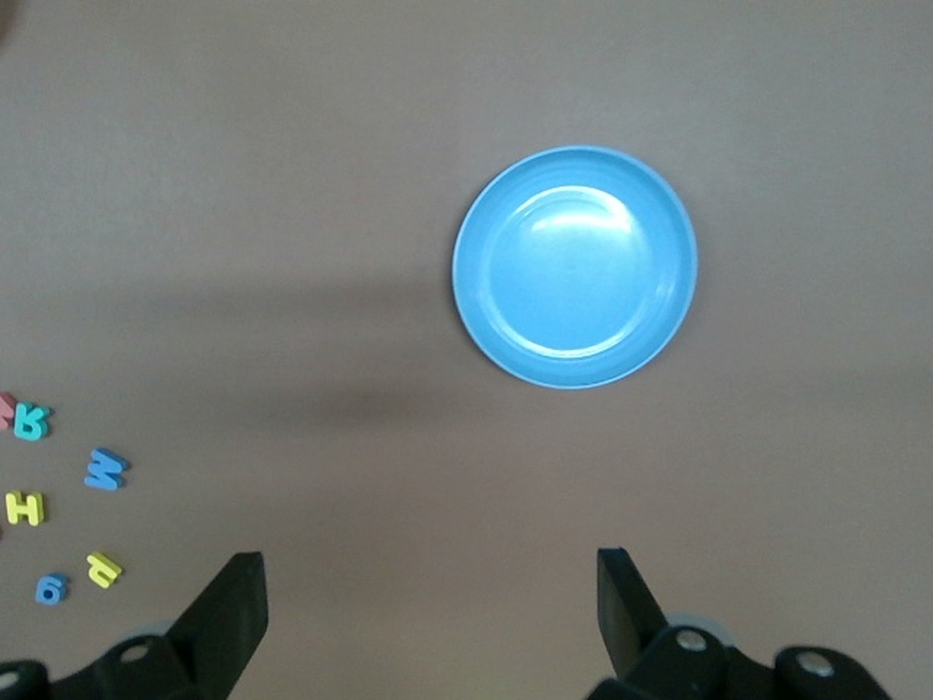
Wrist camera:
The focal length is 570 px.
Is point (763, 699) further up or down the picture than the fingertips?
In the picture, point (763, 699) appears further down.
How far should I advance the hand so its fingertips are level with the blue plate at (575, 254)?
That'd be 0.323 metres.
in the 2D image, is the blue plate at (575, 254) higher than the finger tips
Yes.
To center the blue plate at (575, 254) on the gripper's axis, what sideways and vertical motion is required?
Shift 0.102 metres right and 0.105 metres up.
